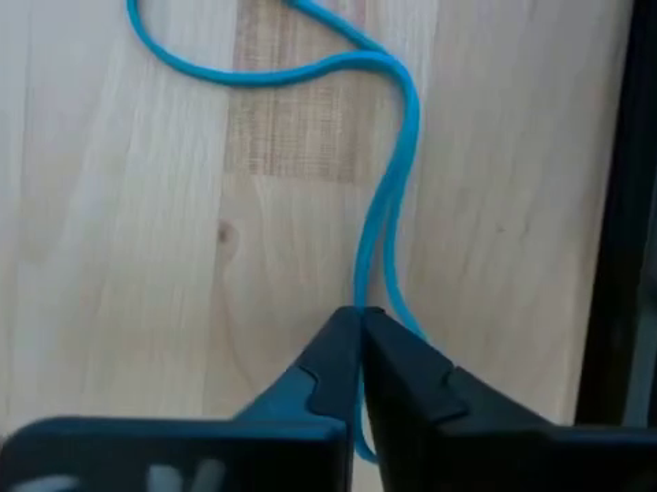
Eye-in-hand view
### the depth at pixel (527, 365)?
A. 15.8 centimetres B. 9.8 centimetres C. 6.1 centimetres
B

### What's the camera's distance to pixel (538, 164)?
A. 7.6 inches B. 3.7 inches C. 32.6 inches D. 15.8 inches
B

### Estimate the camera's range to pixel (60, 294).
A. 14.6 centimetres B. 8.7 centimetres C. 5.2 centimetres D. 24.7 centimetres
B

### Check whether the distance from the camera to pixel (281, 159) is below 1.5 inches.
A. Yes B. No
B

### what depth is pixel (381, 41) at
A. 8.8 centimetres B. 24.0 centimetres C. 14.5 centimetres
A

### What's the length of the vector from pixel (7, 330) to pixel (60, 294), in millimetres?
14 millimetres.

